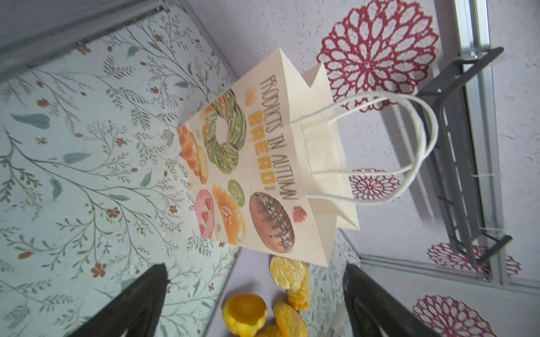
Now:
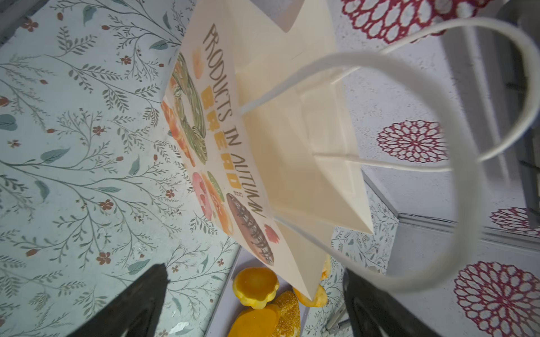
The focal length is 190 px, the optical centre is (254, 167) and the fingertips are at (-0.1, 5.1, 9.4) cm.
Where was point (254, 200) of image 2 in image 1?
[288, 188]
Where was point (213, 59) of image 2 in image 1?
[269, 94]
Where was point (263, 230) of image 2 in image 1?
[291, 214]
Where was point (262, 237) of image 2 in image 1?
[286, 222]
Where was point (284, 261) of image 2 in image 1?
[305, 239]
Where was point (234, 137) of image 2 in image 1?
[279, 142]
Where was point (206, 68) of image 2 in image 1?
[259, 99]
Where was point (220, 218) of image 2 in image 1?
[227, 229]
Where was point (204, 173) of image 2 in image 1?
[220, 186]
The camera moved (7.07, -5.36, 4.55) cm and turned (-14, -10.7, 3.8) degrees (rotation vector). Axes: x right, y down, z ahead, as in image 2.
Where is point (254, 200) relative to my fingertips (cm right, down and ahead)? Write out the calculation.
Same point in image 1: (288, 188)
Lens distortion: small
With the camera's turn undone = (288, 188) rotated by (14, 10.7, -3.8) degrees = (327, 137)
Shift in x = 327 - 254 = 73 px
Pixels from centre = 327 - 254 = 73 px
Depth = (focal length * move right - pixels from centre * move ahead) / shift = (190 * 7.07 - 73 * 4.55) / 73 = (1343.3 - 332.15) / 73 = 1011.15 / 73 = 13.9 cm
Right of the camera ~ 0.0 cm
Down from the camera ~ 2.2 cm
Offset = (right, down, depth) - fingertips = (0.0, 2.2, 13.9) - (-0.1, 5.1, 9.4) = (0.1, -2.9, 4.5) cm
Between the fingers? no
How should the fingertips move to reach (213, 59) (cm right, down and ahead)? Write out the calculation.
Same point in image 1: (269, 94)
Lens distortion: small
With the camera's turn undone = (269, 94) rotated by (14, 10.7, -3.8) degrees = (303, 28)
Shift in x = 303 - 213 = 90 px
Pixels from centre = 303 - 254 = 49 px
Depth = (focal length * move right - pixels from centre * move ahead) / shift = (190 * 7.07 - 49 * 4.55) / 90 = (1343.3 - 222.95) / 90 = 1120.35 / 90 = 12.4 cm
Right of the camera ~ -2.6 cm
Down from the camera ~ -6.6 cm
Offset = (right, down, depth) - fingertips = (-2.6, -6.6, 12.4) - (-0.1, 5.1, 9.4) = (-2.5, -11.7, 3.0) cm
Between the fingers? no
